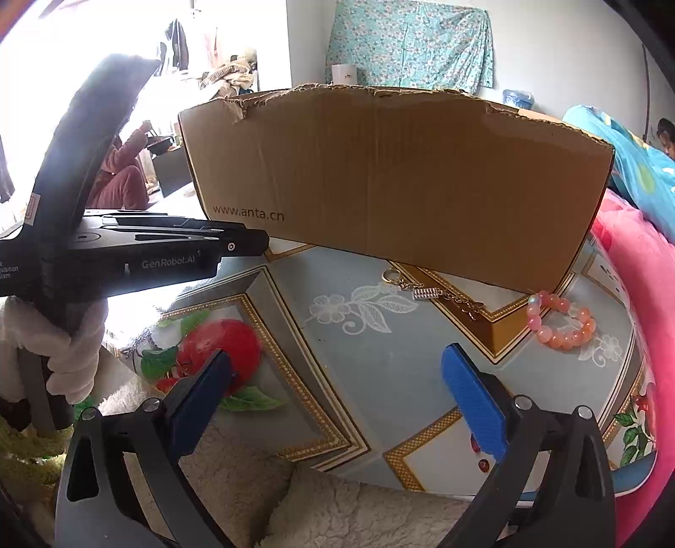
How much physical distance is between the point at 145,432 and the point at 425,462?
0.327 feet

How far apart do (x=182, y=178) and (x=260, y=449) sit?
162.0 centimetres

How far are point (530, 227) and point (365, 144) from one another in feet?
0.342

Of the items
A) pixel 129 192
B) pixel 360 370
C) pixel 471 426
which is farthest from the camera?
pixel 129 192

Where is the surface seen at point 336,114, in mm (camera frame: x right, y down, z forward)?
(1, -87, 118)

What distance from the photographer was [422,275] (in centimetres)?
16.1

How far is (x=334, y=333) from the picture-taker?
5.19 inches

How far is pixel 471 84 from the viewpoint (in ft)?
4.476

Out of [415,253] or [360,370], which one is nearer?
[360,370]

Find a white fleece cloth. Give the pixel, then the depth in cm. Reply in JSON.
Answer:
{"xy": [253, 485], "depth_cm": 7.6}

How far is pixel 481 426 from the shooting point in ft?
0.223

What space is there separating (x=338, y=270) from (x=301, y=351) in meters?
0.063

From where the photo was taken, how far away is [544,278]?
5.05 inches

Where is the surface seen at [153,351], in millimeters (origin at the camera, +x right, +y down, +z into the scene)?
(-108, 44, 123)

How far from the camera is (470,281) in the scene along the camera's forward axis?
0.155 meters

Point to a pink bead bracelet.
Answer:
(561, 323)

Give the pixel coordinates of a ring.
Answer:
(384,277)

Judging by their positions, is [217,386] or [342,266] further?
[342,266]

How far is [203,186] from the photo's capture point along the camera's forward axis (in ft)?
0.632

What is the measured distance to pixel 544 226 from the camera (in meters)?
0.109
